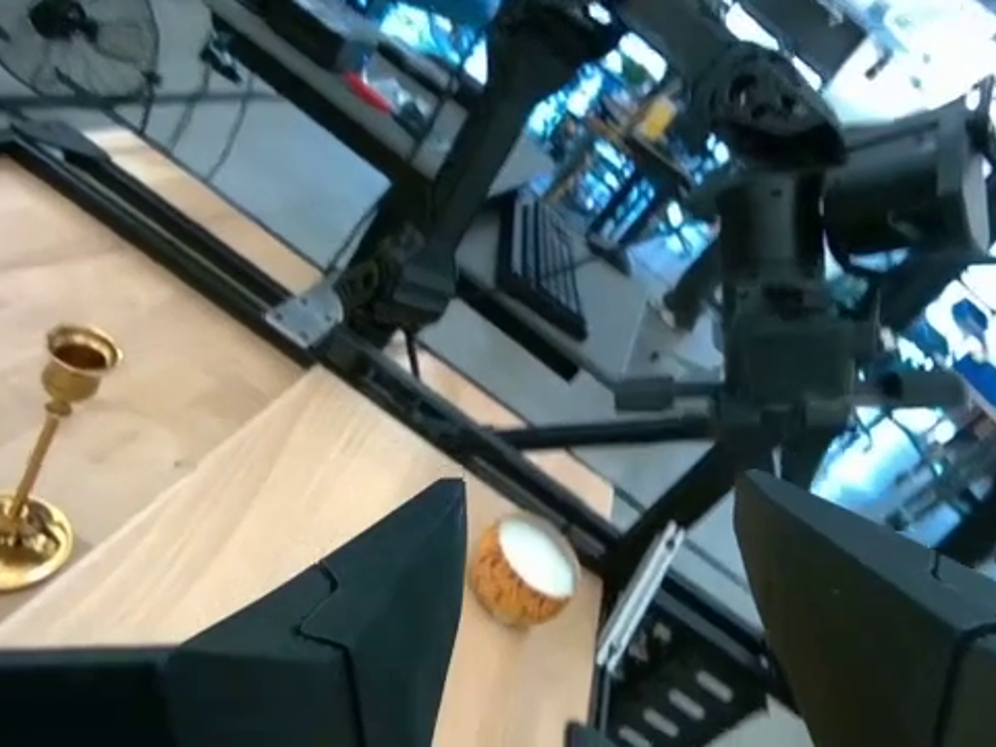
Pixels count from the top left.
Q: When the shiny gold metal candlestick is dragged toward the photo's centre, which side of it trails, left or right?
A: Left.
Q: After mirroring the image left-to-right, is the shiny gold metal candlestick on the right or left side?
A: Right.
